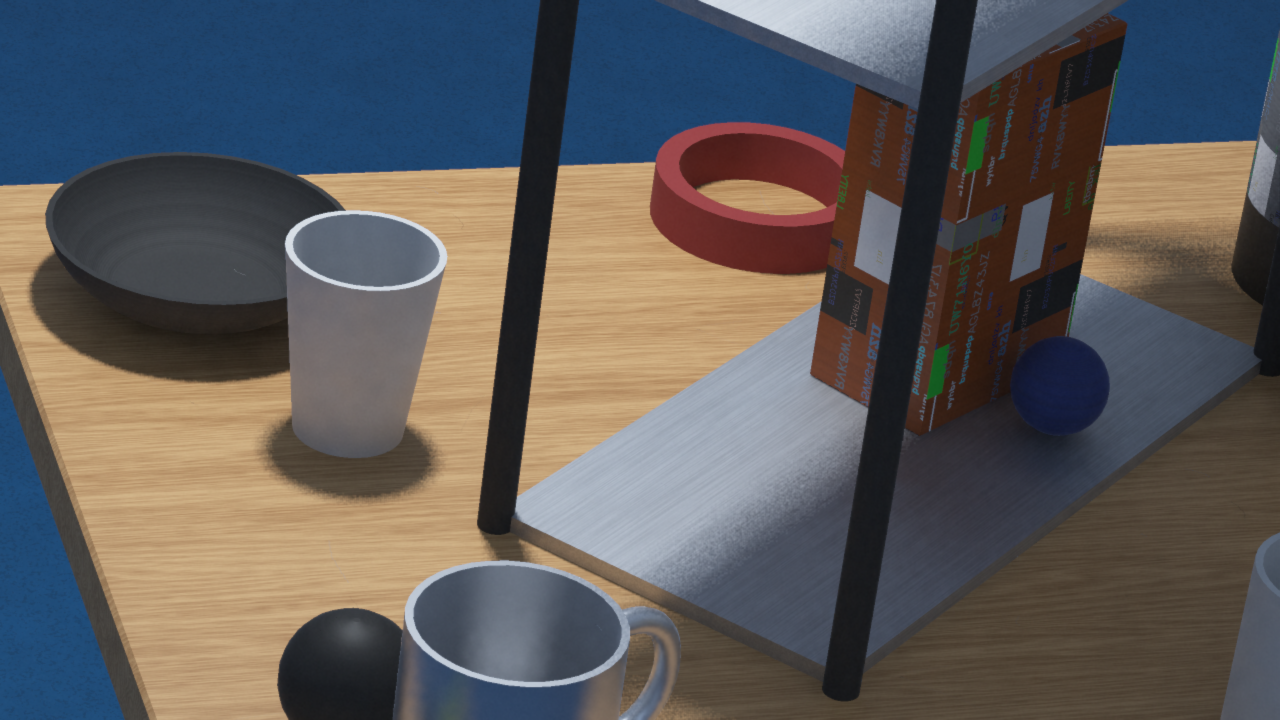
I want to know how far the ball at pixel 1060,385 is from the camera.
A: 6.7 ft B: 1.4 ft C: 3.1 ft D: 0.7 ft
A
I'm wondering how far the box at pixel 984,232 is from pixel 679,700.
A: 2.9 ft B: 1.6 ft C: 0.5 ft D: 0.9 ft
D
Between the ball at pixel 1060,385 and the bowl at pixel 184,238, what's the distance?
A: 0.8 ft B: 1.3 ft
B
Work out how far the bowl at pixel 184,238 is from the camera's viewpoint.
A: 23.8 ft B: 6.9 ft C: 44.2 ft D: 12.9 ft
B
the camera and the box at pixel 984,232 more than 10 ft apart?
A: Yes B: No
B
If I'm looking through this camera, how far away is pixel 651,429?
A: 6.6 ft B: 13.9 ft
A
